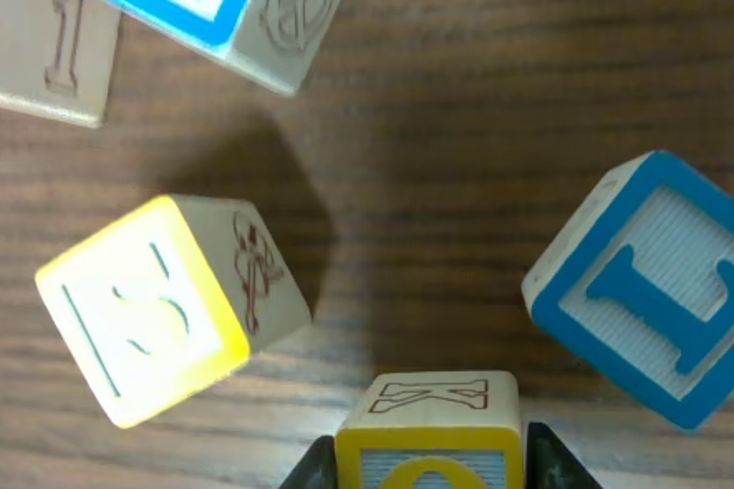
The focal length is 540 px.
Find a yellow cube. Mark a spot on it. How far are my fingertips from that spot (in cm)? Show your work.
Where the fingertips would meet: pixel (419, 479), depth ≈ 9.5 cm
Yellow cube: pixel (173, 295), depth ≈ 8.7 cm
Forward = object depth - fingertip depth = 8.7 - 9.5 = -0.8 cm
Right of the fingertips ≈ -4.0 cm
Down from the fingertips ≈ -3.3 cm
Straight-line distance = sqrt(forward^2 + right^2 + down^2) = sqrt((-0.8)^2 + (-4.0)^2 + (-3.3)^2) = 5.2 cm
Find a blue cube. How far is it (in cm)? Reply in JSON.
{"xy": [670, 285], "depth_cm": 7.6}
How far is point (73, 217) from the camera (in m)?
0.122
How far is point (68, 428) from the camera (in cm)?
12.8
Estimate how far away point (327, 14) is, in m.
0.106
